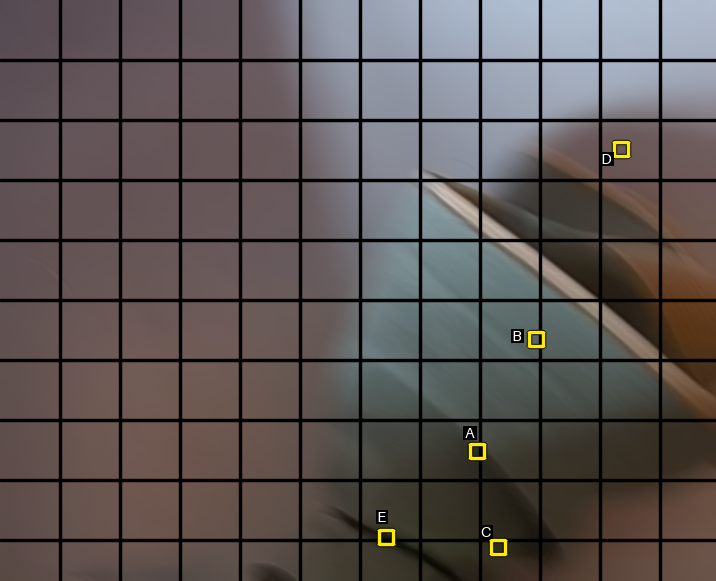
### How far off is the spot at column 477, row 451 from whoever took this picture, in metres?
0.08 m

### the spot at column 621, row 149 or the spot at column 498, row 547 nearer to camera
the spot at column 498, row 547

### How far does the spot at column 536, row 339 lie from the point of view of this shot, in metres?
0.08 m

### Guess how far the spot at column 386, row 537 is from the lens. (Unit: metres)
0.09 m

